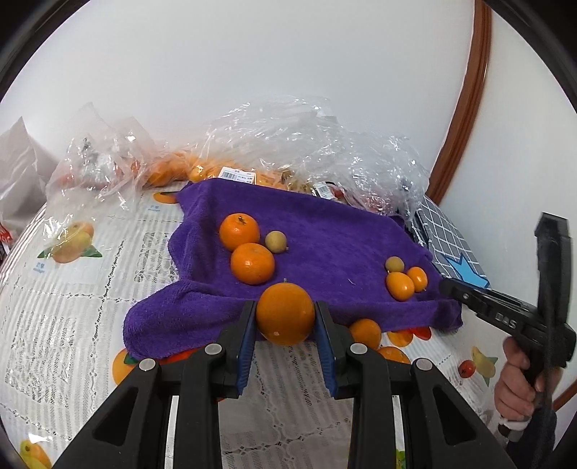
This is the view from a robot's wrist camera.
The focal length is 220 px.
Query: Quick one: depth of pixel <330, 250>?
[A] 6.8 inches
[B] 4.1 inches
[C] 18.6 inches
[D] 11.2 inches
Result: D
Query: Work out whether pixel <130, 272> or pixel <420, 351> is the more distant one.
[A] pixel <420, 351>
[B] pixel <130, 272>
Result: A
Query: How much distance separates the camera from pixel <223, 175>?
[A] 7.2 inches
[B] 23.4 inches
[C] 12.9 inches
Result: C
